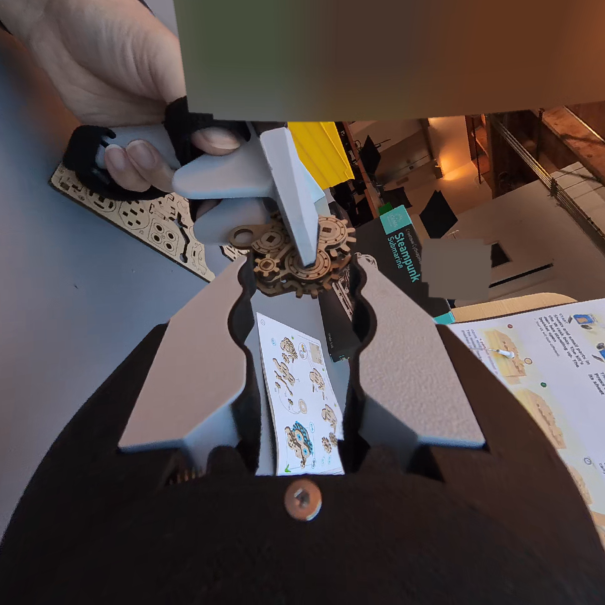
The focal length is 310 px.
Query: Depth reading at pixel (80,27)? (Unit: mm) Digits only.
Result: 142
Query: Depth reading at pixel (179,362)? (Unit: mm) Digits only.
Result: 82
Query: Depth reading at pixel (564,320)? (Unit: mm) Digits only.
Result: 436
